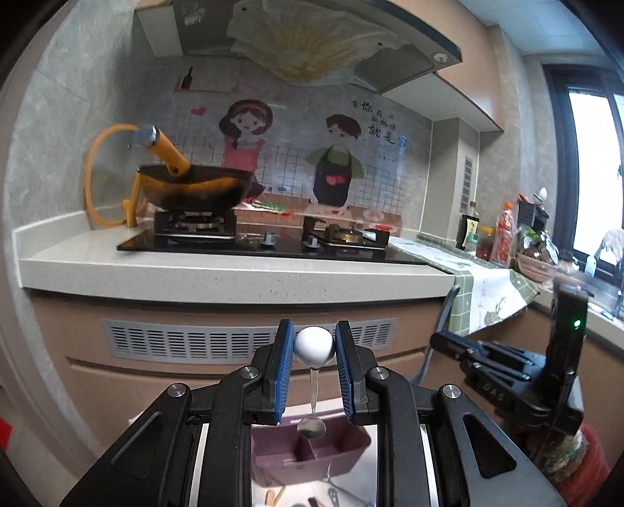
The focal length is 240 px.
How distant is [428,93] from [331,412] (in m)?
1.159

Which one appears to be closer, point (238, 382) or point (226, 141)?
point (238, 382)

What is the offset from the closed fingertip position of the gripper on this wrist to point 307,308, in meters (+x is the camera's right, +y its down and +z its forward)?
(-0.009, 0.043, 0.279)

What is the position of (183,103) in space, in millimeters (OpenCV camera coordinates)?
(-483, -597, 649)

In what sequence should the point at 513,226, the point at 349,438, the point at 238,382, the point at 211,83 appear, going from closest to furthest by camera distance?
the point at 238,382, the point at 349,438, the point at 211,83, the point at 513,226

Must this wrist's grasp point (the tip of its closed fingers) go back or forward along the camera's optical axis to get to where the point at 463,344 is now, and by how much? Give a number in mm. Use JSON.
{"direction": "forward", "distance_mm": 53}

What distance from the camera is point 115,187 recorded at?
534mm

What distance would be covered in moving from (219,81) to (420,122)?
0.969 m

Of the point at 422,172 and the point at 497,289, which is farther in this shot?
the point at 422,172

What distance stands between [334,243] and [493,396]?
21.49 inches

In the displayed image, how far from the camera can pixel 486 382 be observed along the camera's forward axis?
128mm

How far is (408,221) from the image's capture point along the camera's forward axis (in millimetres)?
1133

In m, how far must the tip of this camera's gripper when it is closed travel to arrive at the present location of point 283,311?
0.274

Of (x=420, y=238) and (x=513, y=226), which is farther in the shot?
(x=420, y=238)

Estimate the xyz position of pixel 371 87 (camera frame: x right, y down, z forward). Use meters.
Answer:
(0.259, -0.786, 0.836)

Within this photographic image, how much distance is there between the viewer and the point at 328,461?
0.266 metres

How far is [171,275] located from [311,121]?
2.702 ft

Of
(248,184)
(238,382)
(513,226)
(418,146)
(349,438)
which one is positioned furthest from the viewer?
(418,146)

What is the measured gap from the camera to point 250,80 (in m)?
0.704

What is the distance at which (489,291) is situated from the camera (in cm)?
57.5

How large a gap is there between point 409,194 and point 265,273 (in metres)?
0.997

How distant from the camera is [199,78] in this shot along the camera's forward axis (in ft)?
2.081

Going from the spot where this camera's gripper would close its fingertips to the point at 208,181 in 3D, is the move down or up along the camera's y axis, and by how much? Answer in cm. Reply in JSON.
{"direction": "up", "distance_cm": 20.1}

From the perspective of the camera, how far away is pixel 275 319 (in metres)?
0.395

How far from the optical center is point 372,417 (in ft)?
0.205

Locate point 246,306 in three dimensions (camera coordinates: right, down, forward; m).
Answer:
(-0.106, 0.068, 0.371)

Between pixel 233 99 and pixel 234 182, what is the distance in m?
0.519
